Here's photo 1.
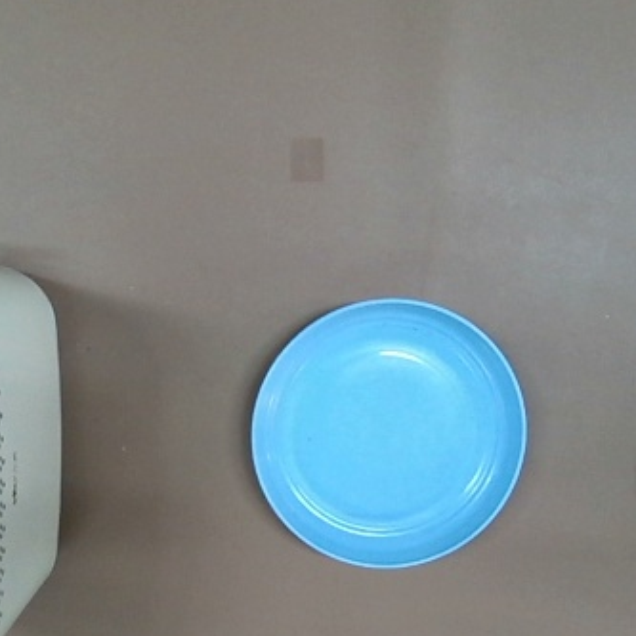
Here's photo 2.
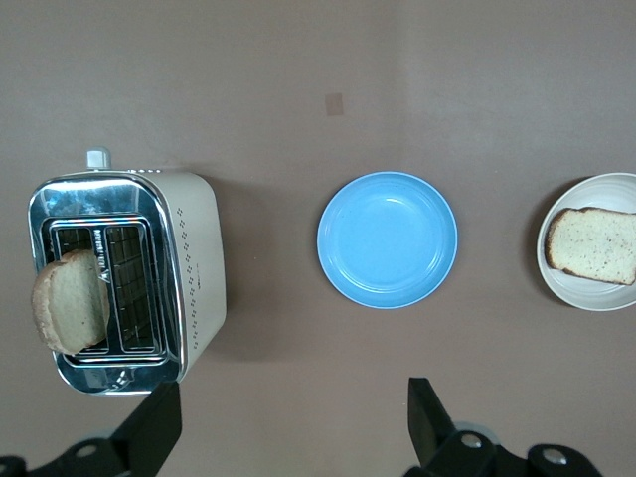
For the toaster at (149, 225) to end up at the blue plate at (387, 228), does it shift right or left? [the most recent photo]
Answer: right
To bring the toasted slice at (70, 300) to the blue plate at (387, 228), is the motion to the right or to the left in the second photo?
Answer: right
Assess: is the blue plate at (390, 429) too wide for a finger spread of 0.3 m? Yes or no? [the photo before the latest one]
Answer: no
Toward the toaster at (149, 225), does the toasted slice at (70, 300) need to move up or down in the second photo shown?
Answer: up
